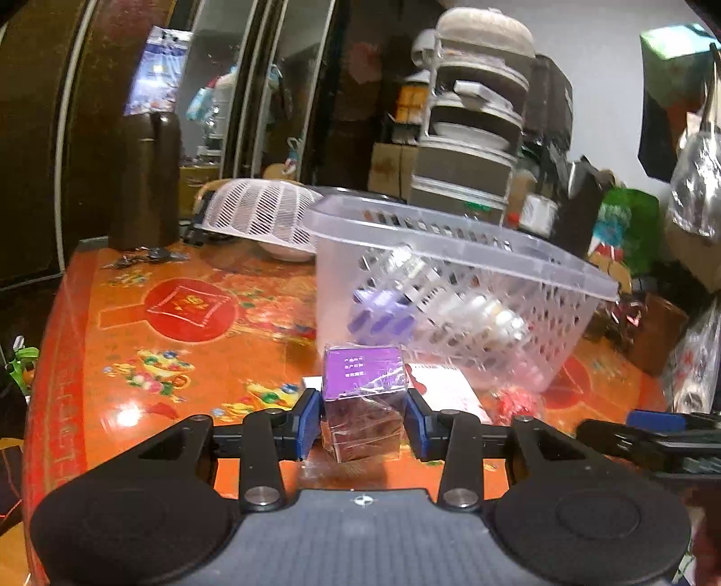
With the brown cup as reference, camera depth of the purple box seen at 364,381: closer.
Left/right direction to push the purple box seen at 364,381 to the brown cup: right.
